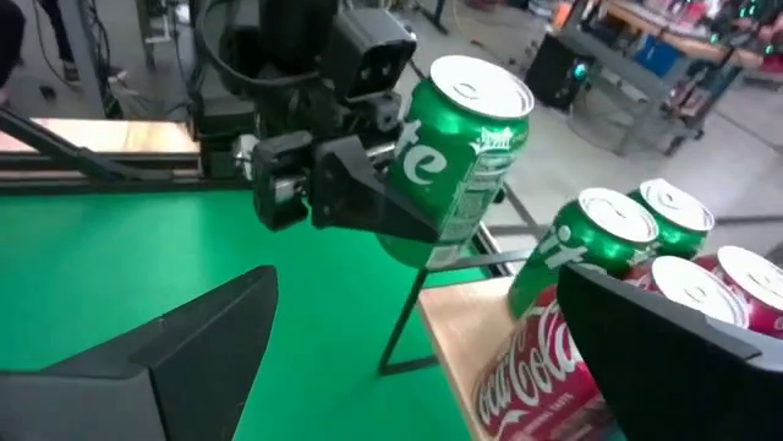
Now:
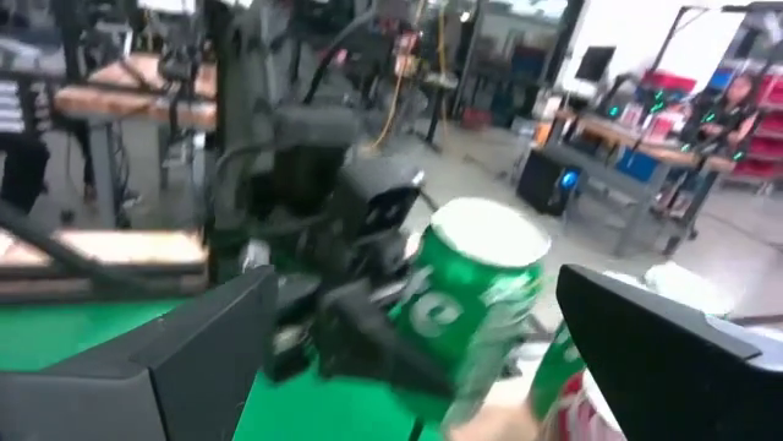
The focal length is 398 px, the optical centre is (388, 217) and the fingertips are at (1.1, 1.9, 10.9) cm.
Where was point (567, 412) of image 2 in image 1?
[540, 320]
